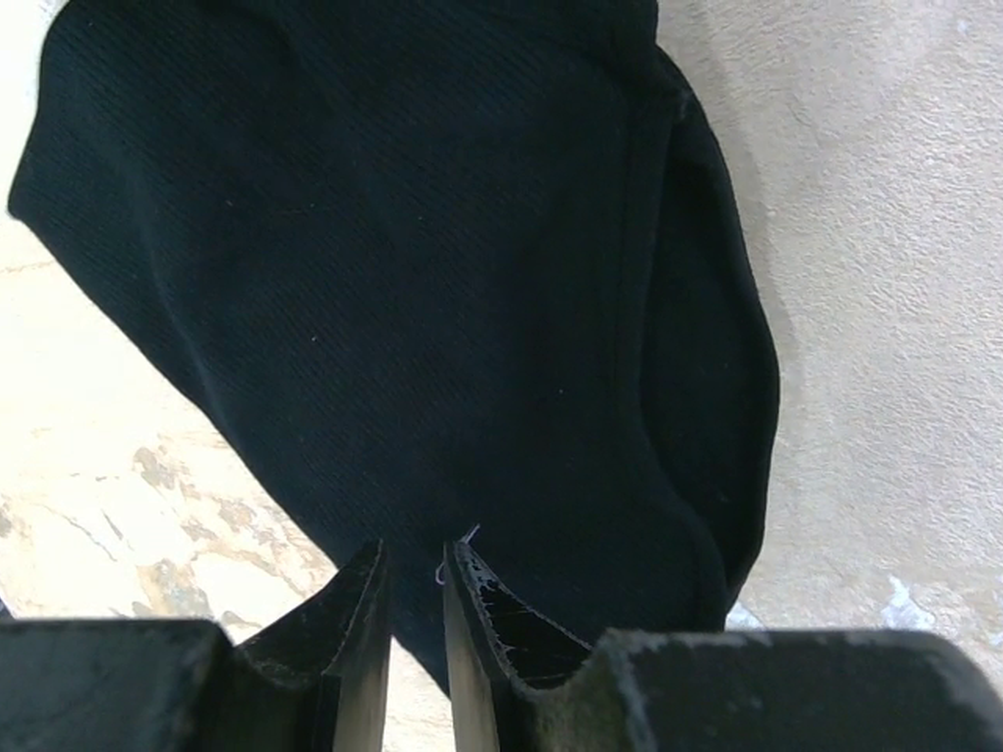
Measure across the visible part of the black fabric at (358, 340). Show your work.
Real span ~ 15.0 cm
Endpoints: (132, 340), (770, 340)
Apparent span = 770 - 132 = 638 px
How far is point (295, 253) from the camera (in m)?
0.153
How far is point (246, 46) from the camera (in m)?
0.137
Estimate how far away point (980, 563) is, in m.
0.143
